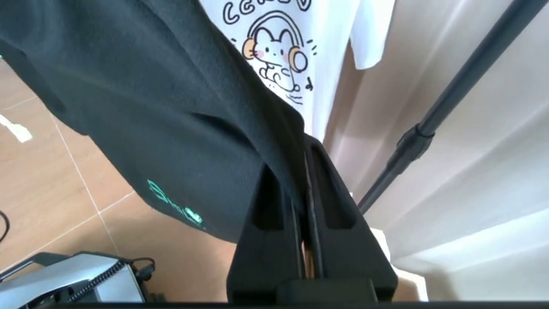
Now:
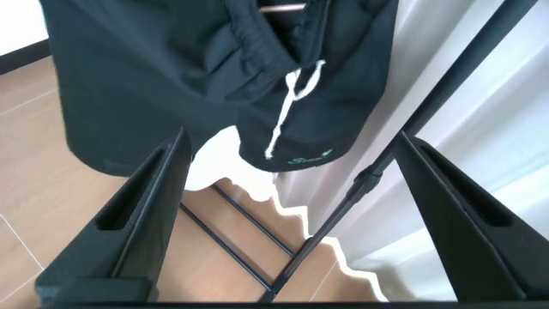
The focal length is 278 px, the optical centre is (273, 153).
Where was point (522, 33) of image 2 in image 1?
out of view
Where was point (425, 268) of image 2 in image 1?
[488, 280]
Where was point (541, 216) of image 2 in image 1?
out of view
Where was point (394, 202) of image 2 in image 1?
[455, 194]
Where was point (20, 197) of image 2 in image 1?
[90, 148]
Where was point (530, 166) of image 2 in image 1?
out of view
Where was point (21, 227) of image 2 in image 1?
[88, 173]
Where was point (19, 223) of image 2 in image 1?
[87, 170]
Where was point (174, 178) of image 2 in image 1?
on the gripper
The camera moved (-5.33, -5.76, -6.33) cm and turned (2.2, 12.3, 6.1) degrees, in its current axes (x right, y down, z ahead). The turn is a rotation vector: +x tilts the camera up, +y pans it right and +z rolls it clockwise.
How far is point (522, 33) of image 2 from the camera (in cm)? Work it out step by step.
Match in image 1: out of view, so can't triangulate
Depth ≈ 37.4 cm
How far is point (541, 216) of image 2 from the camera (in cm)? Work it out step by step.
Match in image 1: out of view, so can't triangulate
Depth ≈ 50.9 cm
